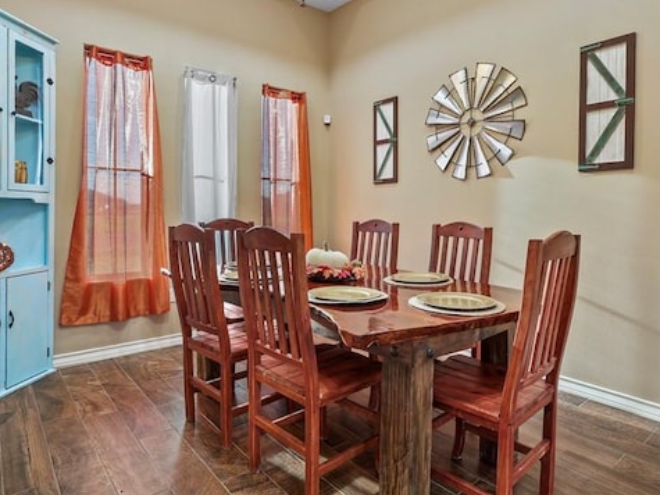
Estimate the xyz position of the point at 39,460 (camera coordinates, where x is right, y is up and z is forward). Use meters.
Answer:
(-1.30, -0.96, 2.02)

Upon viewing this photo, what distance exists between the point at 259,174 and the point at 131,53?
4.53ft

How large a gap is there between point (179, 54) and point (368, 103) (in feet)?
5.59

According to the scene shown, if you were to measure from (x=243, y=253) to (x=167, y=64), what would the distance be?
2.59m

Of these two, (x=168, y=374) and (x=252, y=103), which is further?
(x=252, y=103)

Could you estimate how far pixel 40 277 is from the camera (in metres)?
2.94

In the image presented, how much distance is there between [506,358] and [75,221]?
300cm

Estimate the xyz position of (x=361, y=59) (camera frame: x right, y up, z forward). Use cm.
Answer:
(32, 184, 423)

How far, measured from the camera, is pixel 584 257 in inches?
104

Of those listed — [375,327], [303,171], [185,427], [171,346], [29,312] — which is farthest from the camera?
[303,171]

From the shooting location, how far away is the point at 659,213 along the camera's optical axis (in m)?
2.34

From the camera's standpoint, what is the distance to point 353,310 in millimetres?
1637

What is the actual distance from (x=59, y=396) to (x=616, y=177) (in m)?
3.56

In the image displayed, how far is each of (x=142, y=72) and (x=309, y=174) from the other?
170 cm

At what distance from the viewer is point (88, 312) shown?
3.28 m

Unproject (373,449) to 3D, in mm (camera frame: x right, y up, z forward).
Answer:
(202, -938, 2027)

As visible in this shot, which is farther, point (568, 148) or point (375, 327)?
point (568, 148)

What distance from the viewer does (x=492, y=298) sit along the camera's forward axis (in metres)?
1.86

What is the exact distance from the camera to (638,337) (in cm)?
245

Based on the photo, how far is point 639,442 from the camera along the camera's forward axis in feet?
6.95

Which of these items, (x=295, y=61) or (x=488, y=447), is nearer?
(x=488, y=447)

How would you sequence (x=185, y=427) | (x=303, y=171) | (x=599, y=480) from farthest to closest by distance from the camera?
(x=303, y=171)
(x=185, y=427)
(x=599, y=480)

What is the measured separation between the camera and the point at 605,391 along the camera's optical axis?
2.59 meters
